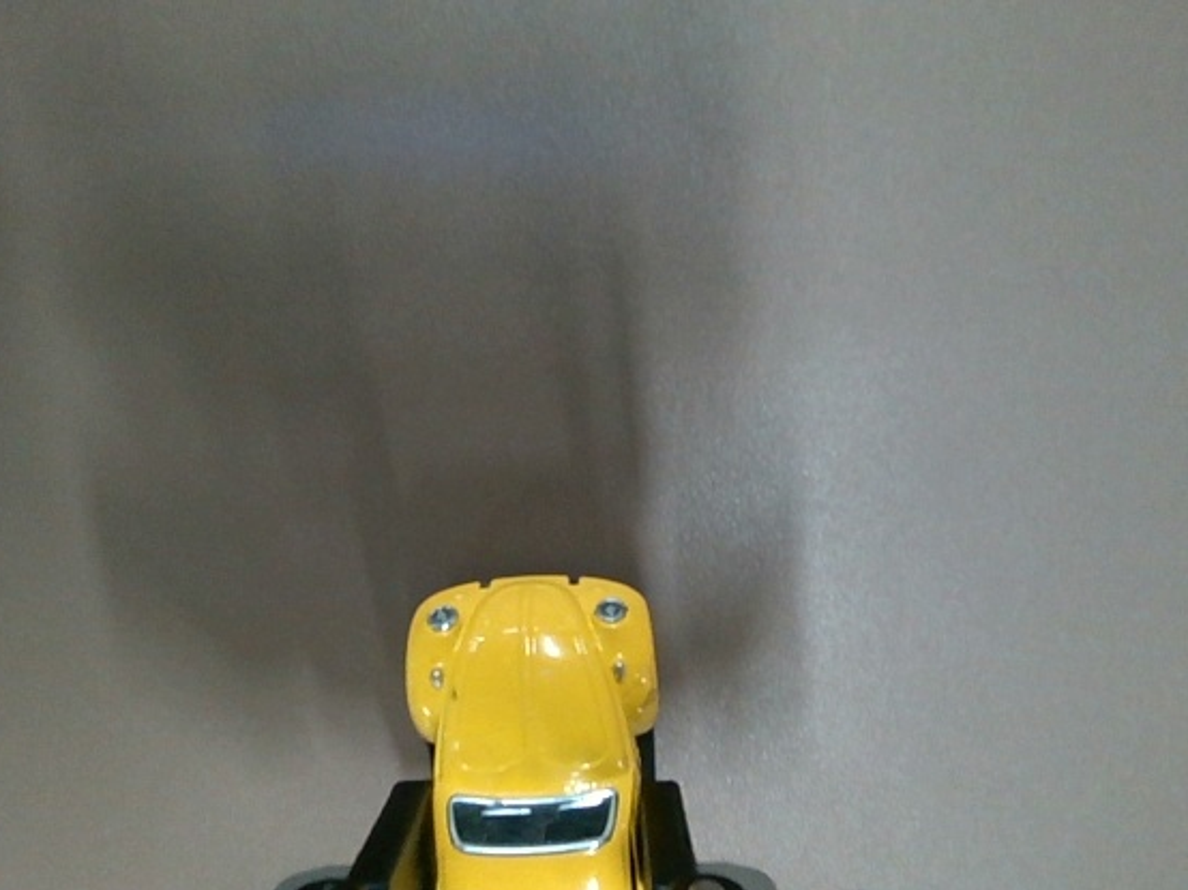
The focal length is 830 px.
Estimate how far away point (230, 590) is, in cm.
16.9
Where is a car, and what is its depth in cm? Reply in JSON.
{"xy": [532, 691], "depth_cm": 13.9}
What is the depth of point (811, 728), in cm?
17.2
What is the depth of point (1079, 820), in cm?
17.4
